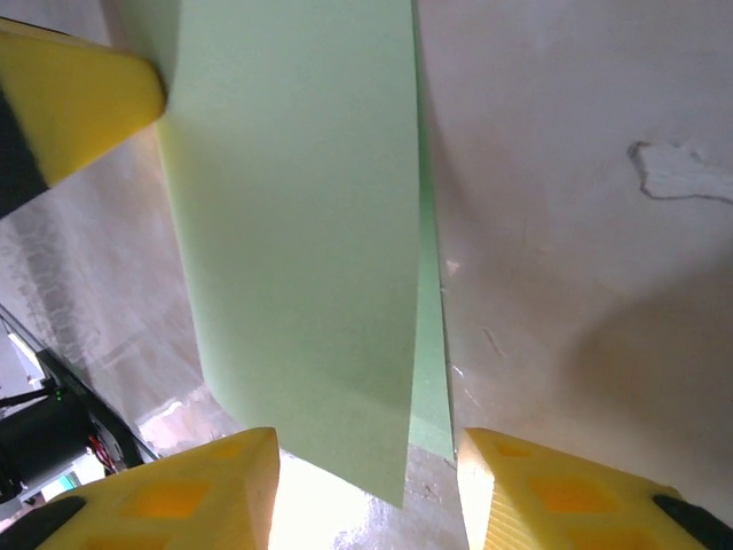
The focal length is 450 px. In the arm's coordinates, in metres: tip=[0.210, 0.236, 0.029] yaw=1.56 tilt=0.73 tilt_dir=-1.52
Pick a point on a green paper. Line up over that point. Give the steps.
Green paper: at (289, 126)
Spot straight below the gripper: (425, 398)
Gap right in the picture ≈ -0.040 m
Gap up in the picture ≈ 0.058 m
Picture right, in the arm's axes = (cos(yaw), sin(yaw)) = (cos(1.56), sin(1.56)) = (0.011, 1.000)
Picture up, in the arm's axes = (-sin(yaw), cos(yaw)) = (-1.000, 0.011)
Move = gap right × picture right + gap up × picture up = -0.040 × (0.011, 1.000) + 0.058 × (-1.000, 0.011) = (-0.058, -0.039) m
New position = tip + move = (0.210, 0.236) + (-0.058, -0.039) = (0.152, 0.197) m
Distance to move = √((-0.058)² + (-0.039)²) = 0.070 m
Lined up before moving (within 0.02 m)? 0.070 ≥ 0.02, so no
